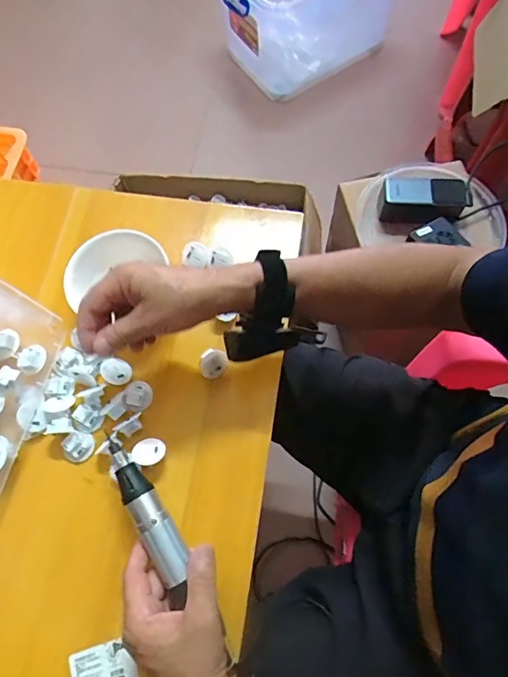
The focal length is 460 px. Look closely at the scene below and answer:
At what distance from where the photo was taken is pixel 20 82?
170.1 centimetres

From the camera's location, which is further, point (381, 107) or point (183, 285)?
point (381, 107)

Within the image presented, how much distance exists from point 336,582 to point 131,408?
11.82 inches

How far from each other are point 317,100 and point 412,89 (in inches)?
10.27

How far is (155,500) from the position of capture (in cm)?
41.8

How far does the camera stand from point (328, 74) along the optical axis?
1.28 metres

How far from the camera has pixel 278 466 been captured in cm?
91.6

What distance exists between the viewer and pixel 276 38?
1118mm

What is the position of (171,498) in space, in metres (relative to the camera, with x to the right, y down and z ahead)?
(-0.084, 0.164, 0.469)

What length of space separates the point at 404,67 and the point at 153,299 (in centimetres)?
115.9

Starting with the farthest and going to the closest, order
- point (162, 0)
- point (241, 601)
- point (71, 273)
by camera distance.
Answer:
point (162, 0)
point (71, 273)
point (241, 601)

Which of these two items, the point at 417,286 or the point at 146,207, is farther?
the point at 146,207

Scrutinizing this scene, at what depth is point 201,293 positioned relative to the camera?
1.301ft

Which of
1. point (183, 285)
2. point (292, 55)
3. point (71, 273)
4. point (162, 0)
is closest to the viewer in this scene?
point (183, 285)

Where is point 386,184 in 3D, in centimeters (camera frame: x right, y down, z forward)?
(21.0, -24.3, 74.1)

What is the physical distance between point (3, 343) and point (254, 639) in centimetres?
43.5

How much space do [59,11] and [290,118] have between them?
2.992ft

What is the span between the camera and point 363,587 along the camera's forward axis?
1.610 feet

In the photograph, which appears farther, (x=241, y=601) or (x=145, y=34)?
(x=145, y=34)

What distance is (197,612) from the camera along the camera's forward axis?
36.7 cm

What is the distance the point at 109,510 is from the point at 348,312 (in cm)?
31.3

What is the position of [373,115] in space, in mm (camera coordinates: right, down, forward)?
(349, -651, 1374)

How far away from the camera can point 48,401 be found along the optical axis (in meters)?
0.50
